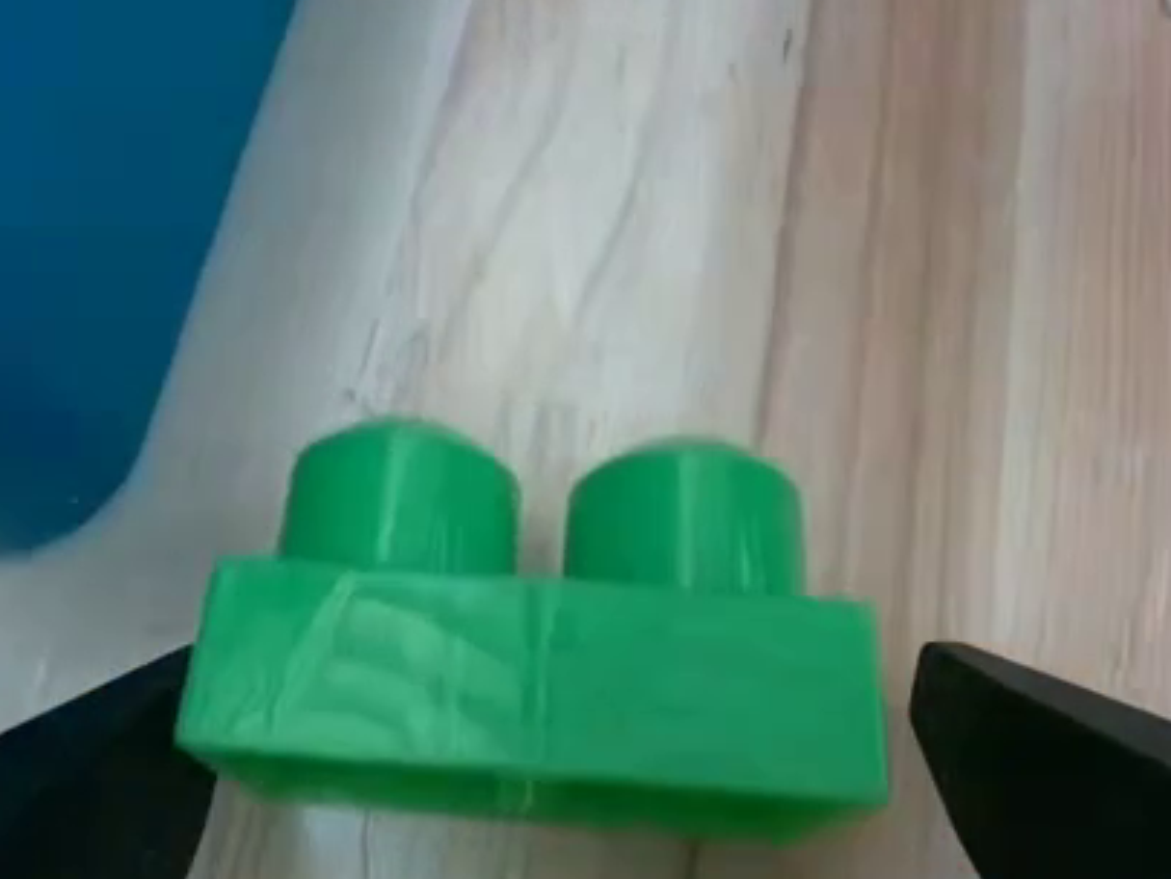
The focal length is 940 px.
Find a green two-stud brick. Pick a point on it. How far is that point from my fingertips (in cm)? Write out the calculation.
Where the fingertips would meet: at (587, 687), depth ≈ 11.0 cm
Green two-stud brick: at (640, 692), depth ≈ 8.4 cm
Forward = object depth − fingertip depth = 8.4 − 11.0 = -2.6 cm
Right of the fingertips ≈ 0.2 cm
Down from the fingertips ≈ -0.4 cm
Distance = √(forward² + right² + down²) = √((-2.6)² + 0.2² + (-0.4)²) = 2.6 cm
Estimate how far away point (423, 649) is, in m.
0.085
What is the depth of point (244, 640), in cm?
8.6
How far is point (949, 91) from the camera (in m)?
0.143
